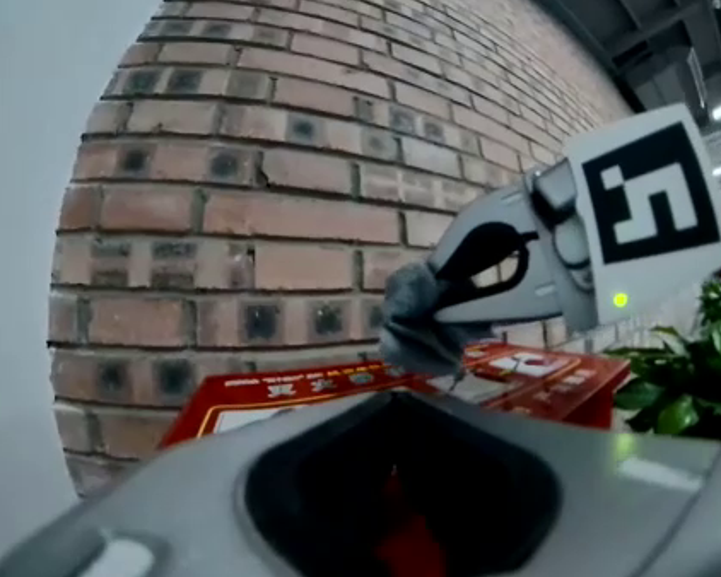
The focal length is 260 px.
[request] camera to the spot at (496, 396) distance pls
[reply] 169 mm.
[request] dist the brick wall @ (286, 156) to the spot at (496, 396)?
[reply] 326 mm.
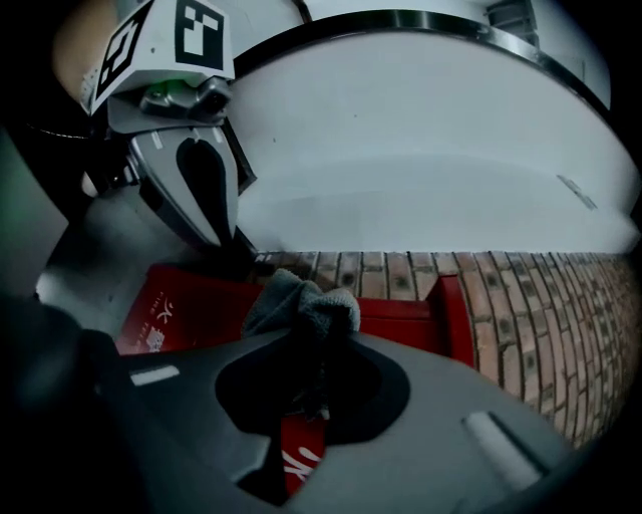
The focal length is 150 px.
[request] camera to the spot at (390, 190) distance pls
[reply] 255 mm.
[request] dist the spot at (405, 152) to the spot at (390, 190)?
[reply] 167 mm.
